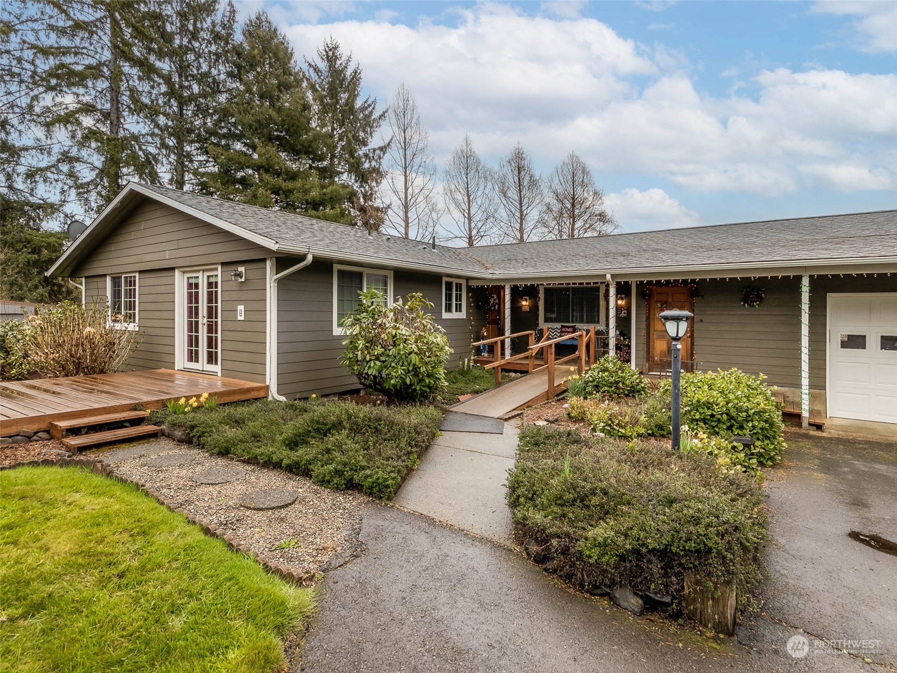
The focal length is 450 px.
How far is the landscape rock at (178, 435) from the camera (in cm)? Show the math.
Endpoints: (162, 431), (190, 439)
True span ≈ 34.9 cm
Apparent span = √((190 − 162)² + (439 − 431)²) = 29 px
Distance = focal length × true span ÷ apparent span = 450 × 34.9 ÷ 29 = 541.6 cm
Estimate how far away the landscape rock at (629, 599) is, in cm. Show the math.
Endpoints: (611, 590), (644, 608)
True span ≈ 20.3 cm
Apparent span = √((644 − 611)² + (608 − 590)²) = 38 px
Distance = focal length × true span ÷ apparent span = 450 × 20.3 ÷ 38 = 240.4 cm
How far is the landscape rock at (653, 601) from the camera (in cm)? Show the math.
Endpoints: (640, 596), (672, 603)
True span ≈ 16.9 cm
Apparent span = √((672 − 640)² + (603 − 596)²) = 33 px
Distance = focal length × true span ÷ apparent span = 450 × 16.9 ÷ 33 = 230.5 cm
